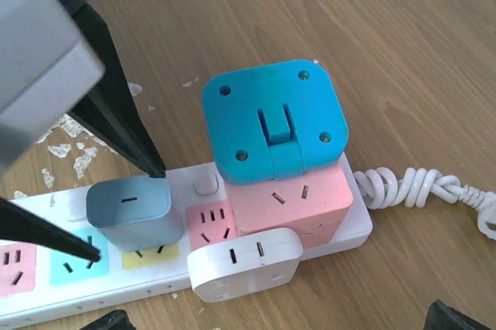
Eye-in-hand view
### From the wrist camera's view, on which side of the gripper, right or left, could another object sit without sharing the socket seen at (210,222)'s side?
right

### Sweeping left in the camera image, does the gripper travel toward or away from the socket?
toward

